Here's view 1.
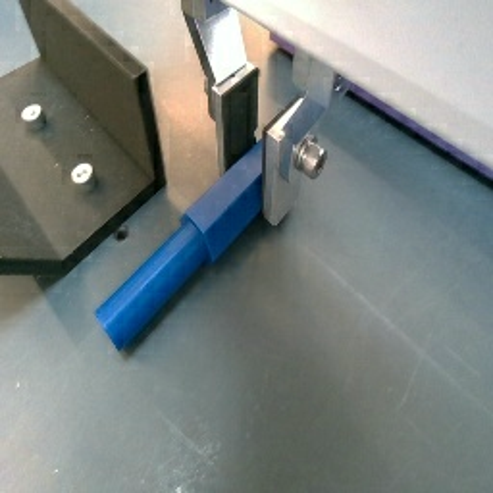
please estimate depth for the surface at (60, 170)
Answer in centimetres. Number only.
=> 15.1
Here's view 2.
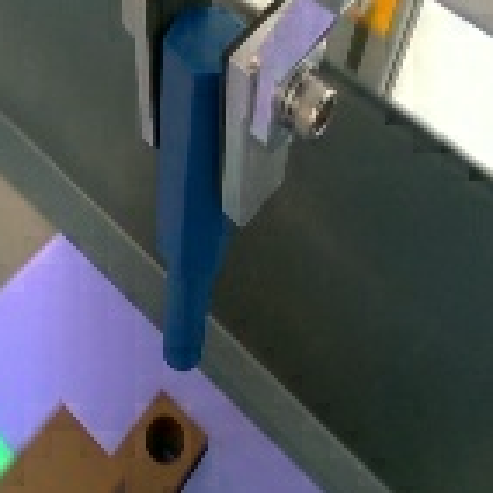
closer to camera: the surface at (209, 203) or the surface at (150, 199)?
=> surface at (209, 203)
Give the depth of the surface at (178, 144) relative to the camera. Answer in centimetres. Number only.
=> 13.8
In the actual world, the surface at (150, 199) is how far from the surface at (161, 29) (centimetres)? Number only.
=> 24.4
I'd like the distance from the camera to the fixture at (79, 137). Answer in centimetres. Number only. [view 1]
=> 16.1
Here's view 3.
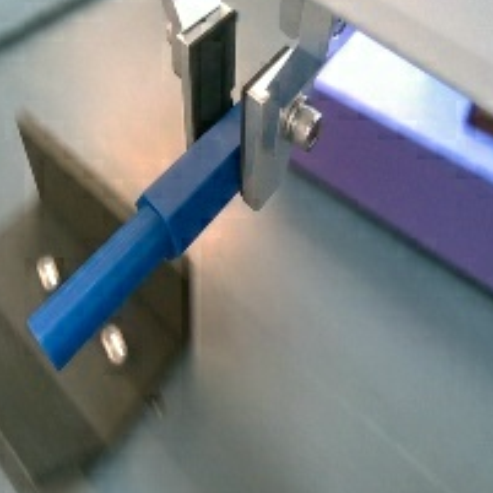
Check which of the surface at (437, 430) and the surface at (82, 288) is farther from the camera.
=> surface at (437, 430)
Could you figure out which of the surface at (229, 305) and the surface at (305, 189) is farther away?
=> surface at (305, 189)
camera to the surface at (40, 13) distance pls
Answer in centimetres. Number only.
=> 32.8
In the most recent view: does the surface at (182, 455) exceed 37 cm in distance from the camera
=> Nope.
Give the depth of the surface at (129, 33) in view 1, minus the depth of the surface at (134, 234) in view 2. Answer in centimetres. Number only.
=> -16.7
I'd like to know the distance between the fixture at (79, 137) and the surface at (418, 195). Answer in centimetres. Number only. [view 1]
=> 18.5
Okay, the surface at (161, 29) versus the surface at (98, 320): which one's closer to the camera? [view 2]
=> surface at (161, 29)
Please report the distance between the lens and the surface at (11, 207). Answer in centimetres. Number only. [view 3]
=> 22.7
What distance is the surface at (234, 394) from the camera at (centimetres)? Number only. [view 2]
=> 34.5
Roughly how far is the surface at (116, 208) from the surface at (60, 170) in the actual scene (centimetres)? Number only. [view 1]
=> 3.7
